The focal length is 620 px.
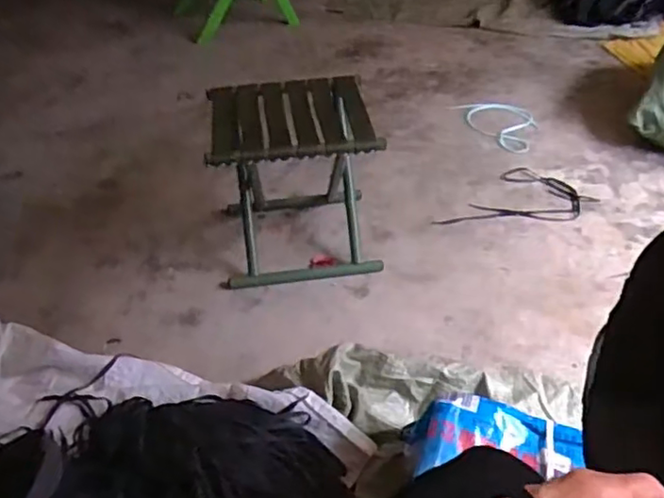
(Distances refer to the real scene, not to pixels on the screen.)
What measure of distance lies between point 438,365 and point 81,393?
582mm

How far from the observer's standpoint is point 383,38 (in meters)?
2.122

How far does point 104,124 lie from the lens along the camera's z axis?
5.777 ft

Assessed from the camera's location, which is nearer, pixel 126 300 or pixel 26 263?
pixel 126 300

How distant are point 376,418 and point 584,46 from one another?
5.411 ft

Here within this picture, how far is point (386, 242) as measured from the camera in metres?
1.292

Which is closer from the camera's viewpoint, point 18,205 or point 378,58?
point 18,205

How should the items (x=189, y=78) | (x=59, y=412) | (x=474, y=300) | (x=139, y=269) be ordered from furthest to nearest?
(x=189, y=78) > (x=139, y=269) > (x=474, y=300) > (x=59, y=412)

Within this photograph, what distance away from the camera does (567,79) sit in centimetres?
185.7

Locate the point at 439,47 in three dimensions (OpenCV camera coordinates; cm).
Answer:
(36.1, -67.9, 207.5)

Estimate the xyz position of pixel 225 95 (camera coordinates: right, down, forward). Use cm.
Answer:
(-20.6, -29.7, 119.3)

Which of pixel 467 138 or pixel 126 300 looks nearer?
pixel 126 300

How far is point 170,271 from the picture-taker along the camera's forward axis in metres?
1.274

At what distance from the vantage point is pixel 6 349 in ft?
3.606

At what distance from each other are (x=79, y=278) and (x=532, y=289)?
3.031ft

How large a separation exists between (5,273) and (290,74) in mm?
964

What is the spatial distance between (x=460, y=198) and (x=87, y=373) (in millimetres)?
899

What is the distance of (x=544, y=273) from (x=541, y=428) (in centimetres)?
54.8

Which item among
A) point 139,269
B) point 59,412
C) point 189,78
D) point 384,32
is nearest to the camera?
point 59,412

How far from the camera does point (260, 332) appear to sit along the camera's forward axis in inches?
45.54

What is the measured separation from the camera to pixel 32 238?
1451mm

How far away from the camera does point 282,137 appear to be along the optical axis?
1.080m

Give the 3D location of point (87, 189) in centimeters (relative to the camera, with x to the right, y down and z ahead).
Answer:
(-65.0, -15.9, 163.3)
